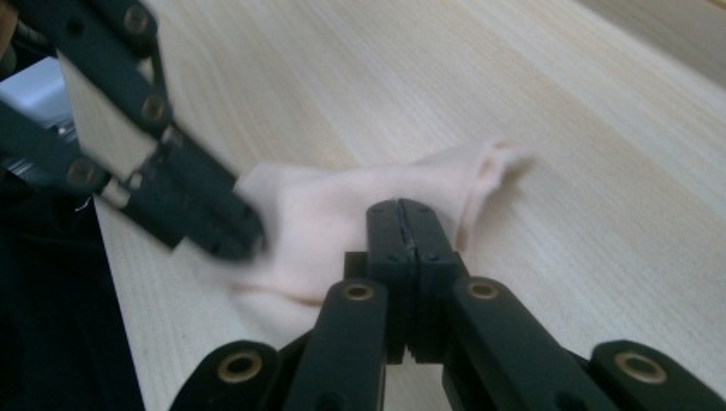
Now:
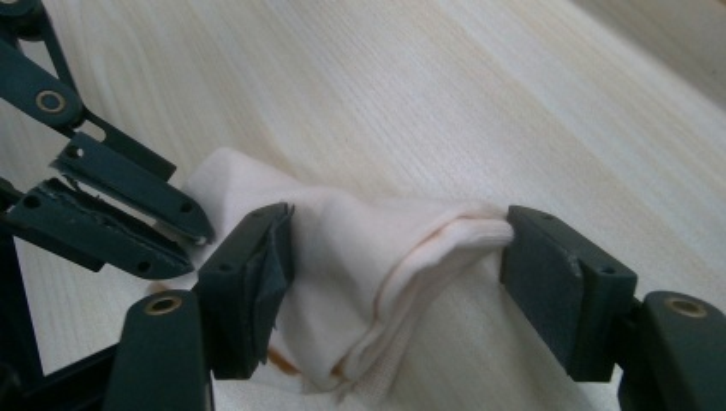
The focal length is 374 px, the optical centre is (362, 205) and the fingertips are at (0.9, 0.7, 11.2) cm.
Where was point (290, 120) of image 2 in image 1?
[352, 119]
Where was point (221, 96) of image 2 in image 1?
[288, 100]
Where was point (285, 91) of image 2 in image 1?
[345, 95]
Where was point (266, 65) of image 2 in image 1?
[327, 74]
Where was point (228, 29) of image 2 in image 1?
[292, 45]
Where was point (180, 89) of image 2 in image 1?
[250, 95]
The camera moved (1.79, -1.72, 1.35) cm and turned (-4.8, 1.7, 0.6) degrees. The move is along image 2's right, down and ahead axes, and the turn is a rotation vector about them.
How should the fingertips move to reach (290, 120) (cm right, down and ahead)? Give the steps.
Same point in image 1: (352, 119)
Lens distortion: small
With the camera's turn undone = (352, 119) rotated by (4.8, -1.7, -0.6) degrees = (339, 85)
Parallax in x = 339 - 290 = 49 px
Pixels from centre = 339 - 362 = -23 px
Depth = (focal length * move right - pixels from centre * move ahead) / parallax = (374 * 1.79 - (-23) * 1.35) / 49 = (669.46 - (-31.05)) / 49 = 700.51 / 49 = 14.3 cm
Right of the camera = (x - centre x) * depth / focal length = (290 - 362) * 14.3 / 374 = -2.8 cm
Down from the camera = (y - centre y) * depth / focal length = (120 - 205) * 14.3 / 374 = -3.2 cm
Offset = (right, down, depth) - fingertips = (-2.8, -3.2, 14.3) - (0.9, 0.7, 11.2) = (-3.7, -3.9, 3.1) cm
Between the fingers? no
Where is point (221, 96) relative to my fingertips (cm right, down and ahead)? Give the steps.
Same point in image 1: (288, 100)
Lens distortion: small
With the camera's turn undone = (288, 100) rotated by (4.8, -1.7, -0.6) degrees = (273, 65)
Parallax in x = 273 - 221 = 52 px
Pixels from centre = 273 - 362 = -89 px
Depth = (focal length * move right - pixels from centre * move ahead) / parallax = (374 * 1.79 - (-89) * 1.35) / 52 = (669.46 - (-120.15)) / 52 = 789.61 / 52 = 15.2 cm
Right of the camera = (x - centre x) * depth / focal length = (221 - 362) * 15.2 / 374 = -5.7 cm
Down from the camera = (y - centre y) * depth / focal length = (96 - 205) * 15.2 / 374 = -4.4 cm
Offset = (right, down, depth) - fingertips = (-5.7, -4.4, 15.2) - (0.9, 0.7, 11.2) = (-6.6, -5.1, 4.0) cm
Between the fingers? no
